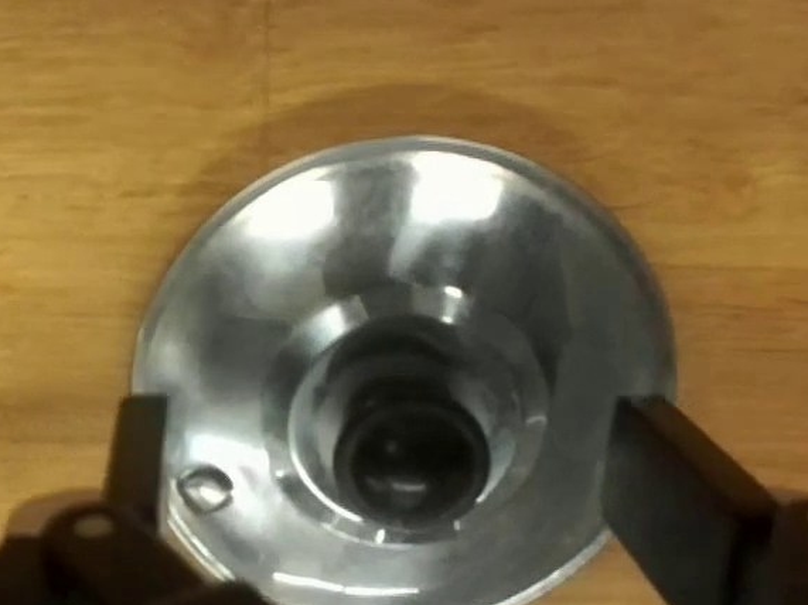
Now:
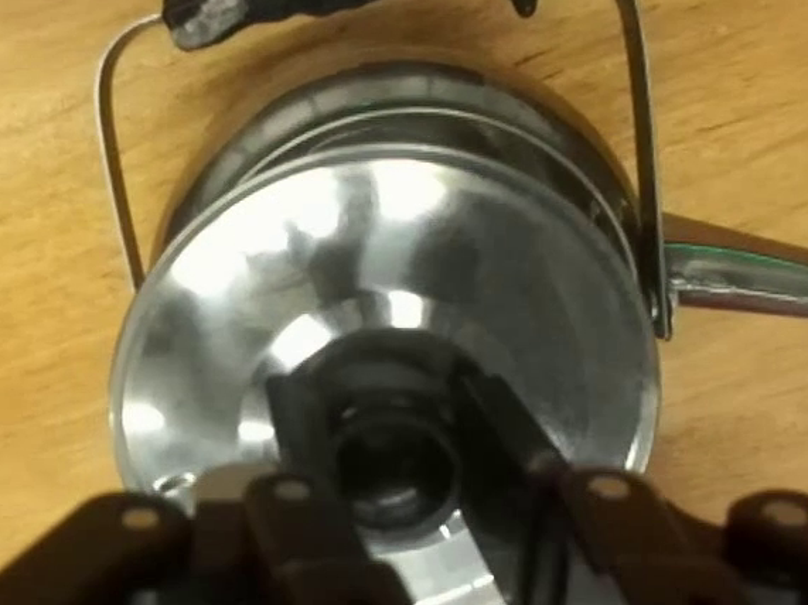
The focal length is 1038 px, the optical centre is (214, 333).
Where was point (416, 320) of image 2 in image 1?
moved
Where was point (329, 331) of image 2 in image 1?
moved
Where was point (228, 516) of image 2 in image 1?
on the gripper
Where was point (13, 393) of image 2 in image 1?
out of view
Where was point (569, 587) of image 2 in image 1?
on the gripper
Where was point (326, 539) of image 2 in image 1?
on the gripper
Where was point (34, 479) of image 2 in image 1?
out of view
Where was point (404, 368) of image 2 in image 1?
moved
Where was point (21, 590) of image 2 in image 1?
on the gripper
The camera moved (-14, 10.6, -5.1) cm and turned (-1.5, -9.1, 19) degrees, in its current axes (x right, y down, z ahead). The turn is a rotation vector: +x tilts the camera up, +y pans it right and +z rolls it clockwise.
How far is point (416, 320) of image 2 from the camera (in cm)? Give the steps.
In image 1: it moved, so can't triangulate
Depth by eye ≈ 17.1 cm
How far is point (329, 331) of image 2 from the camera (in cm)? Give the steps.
In image 1: it moved, so can't triangulate
Depth by eye ≈ 17.3 cm
